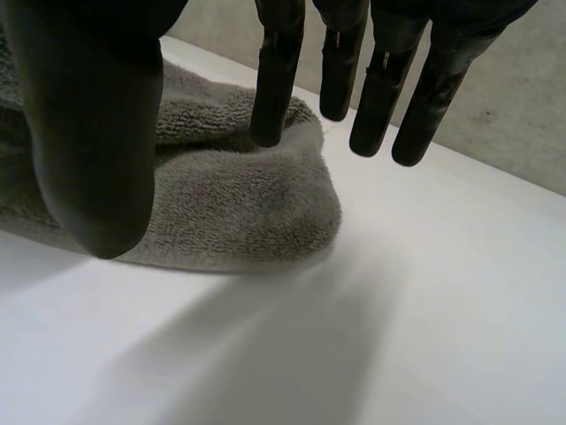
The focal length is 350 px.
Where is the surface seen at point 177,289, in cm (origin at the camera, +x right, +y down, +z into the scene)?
(-7.5, 5.8, 25.3)

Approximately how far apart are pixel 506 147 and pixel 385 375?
51.7cm

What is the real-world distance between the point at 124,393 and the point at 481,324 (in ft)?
0.887

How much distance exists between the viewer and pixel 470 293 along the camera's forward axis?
0.313m

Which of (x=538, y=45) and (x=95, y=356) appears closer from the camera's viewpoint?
(x=95, y=356)

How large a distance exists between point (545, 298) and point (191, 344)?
1.068ft

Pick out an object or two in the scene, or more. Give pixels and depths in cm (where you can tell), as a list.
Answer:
- white table (424,301): 29.4 cm
- grey towel (230,199)

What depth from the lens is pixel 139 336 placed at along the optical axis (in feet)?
0.718

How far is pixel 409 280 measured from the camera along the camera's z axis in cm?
31.2

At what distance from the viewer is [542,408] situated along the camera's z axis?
232 mm

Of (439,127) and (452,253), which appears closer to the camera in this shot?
(452,253)

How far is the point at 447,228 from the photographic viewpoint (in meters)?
0.395

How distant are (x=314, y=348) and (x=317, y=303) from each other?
0.127ft

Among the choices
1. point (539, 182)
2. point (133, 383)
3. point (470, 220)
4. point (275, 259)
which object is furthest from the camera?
point (539, 182)

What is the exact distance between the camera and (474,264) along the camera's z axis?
0.350m

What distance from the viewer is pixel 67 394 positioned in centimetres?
18.6

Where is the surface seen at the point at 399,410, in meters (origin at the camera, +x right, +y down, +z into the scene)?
(0.075, 0.125, 0.216)

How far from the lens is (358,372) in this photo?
0.231 m
